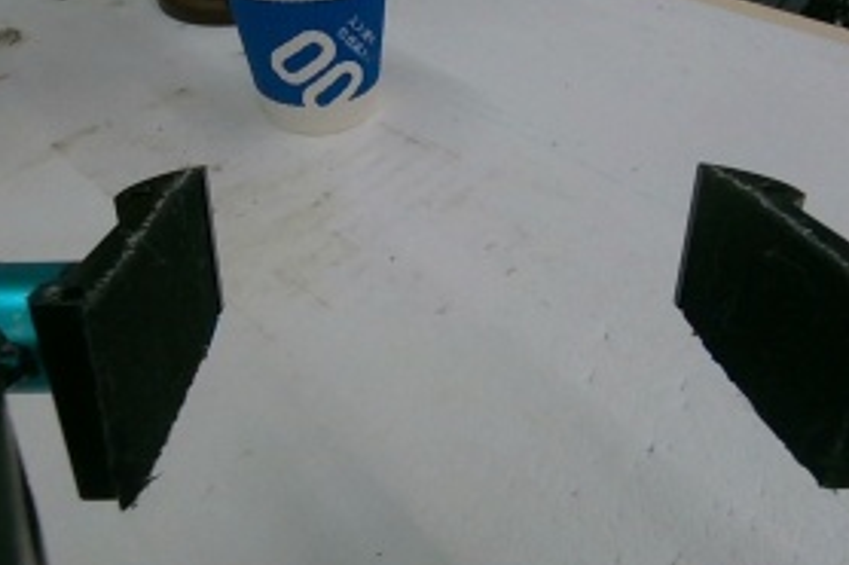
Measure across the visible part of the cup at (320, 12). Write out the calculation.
Real size ≈ 6.4 cm
Edge pixels: (233, 12), (383, 12)
Size in pixels = 383 - 233 = 150 px
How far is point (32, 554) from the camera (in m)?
0.047
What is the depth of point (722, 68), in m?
0.358
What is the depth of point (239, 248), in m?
0.260
